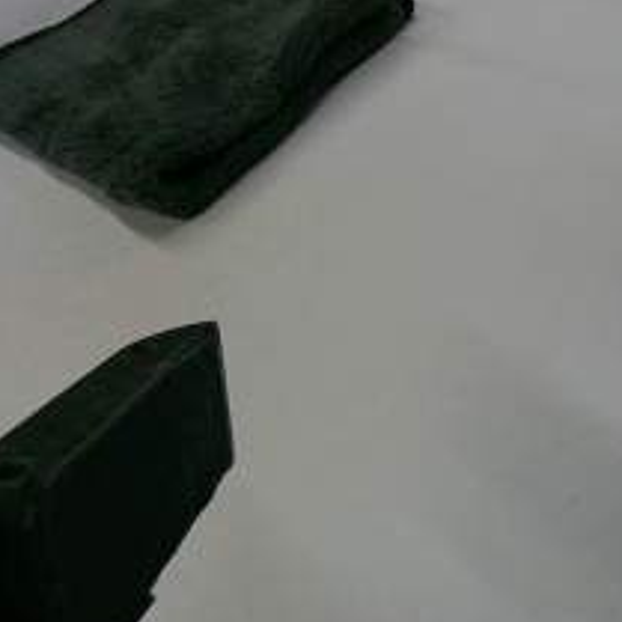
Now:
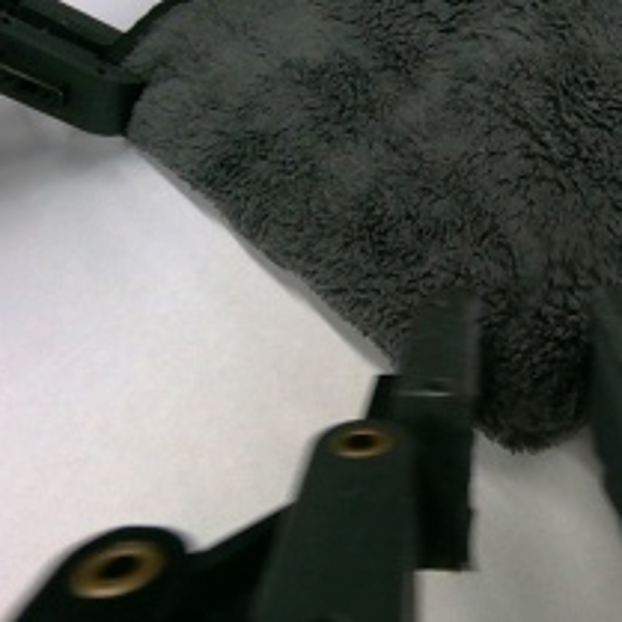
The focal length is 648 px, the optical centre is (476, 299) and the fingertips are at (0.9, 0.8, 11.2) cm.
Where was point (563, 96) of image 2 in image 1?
[204, 61]
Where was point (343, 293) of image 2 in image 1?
[81, 159]
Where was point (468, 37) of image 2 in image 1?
[174, 43]
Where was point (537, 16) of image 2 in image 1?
[207, 29]
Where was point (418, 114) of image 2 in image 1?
[140, 80]
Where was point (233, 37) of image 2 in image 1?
[51, 57]
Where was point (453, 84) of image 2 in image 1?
[163, 68]
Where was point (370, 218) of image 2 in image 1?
[100, 125]
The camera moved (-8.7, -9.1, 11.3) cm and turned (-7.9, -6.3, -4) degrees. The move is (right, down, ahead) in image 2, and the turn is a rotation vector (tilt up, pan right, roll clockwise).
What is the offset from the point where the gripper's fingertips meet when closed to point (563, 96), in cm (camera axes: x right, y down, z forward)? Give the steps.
Same point in image 1: (204, 61)
Lens distortion: small
Without the rotation = (204, 61) rotated by (7.9, 6.3, 4) degrees = (291, -52)
Shift in x = 291 - 563 = -272 px
Pixels from centre = 291 - 476 = -185 px
Depth = (focal length × move right - pixels from centre × move ahead) / shift = (648 × (-8.7) - (-185) × 11.3) / (-272) = (-5637.6 - (-2090.5)) / (-272) = -3547.1 / (-272) = 13.0 cm
Right of the camera = (x - centre x) × depth / focal length = (563 - 476) × 13.0 / 648 = 1.7 cm
Down from the camera = (y - centre y) × depth / focal length = (96 - 299) × 13.0 / 648 = -4.1 cm
Offset = (right, down, depth) - fingertips = (1.7, -4.1, 13.0) - (0.9, 0.8, 11.2) = (0.8, -4.9, 1.8) cm
Between the fingers? no
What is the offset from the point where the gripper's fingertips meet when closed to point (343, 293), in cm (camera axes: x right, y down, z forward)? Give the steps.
Same point in image 1: (81, 159)
Lens distortion: small
Without the rotation = (81, 159) rotated by (7.9, 6.3, 4) degrees = (172, 48)
Shift in y = 48 - 293 = -245 px
Pixels from centre = 48 - 299 = -251 px
Depth = (focal length × move down - pixels from centre × move ahead) / shift = (648 × (-9.1) - (-251) × 11.3) / (-245) = (-5896.8 - (-2836.3)) / (-245) = -3060.5 / (-245) = 12.5 cm
Right of the camera = (x - centre x) × depth / focal length = (343 - 476) × 12.5 / 648 = -2.6 cm
Down from the camera = (y - centre y) × depth / focal length = (293 - 299) × 12.5 / 648 = -0.1 cm
Offset = (right, down, depth) - fingertips = (-2.6, -0.1, 12.5) - (0.9, 0.8, 11.2) = (-3.5, -0.9, 1.3) cm
Between the fingers? maybe
